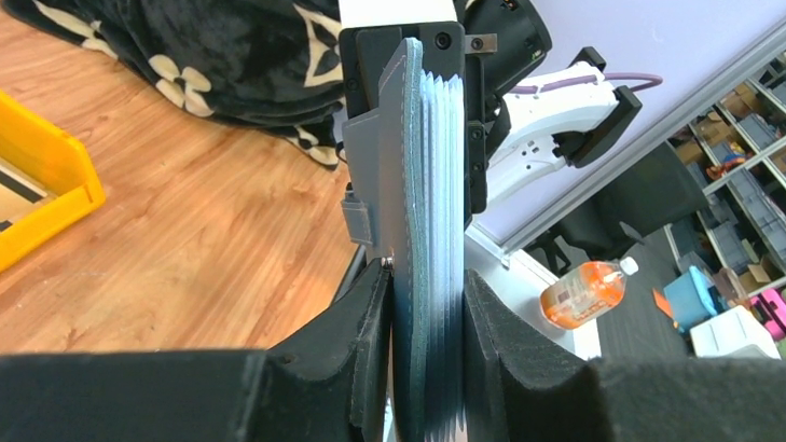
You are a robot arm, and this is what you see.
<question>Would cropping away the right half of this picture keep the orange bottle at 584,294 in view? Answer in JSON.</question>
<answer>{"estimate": "no"}</answer>
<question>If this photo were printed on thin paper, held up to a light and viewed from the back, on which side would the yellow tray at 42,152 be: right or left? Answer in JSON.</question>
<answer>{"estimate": "right"}</answer>
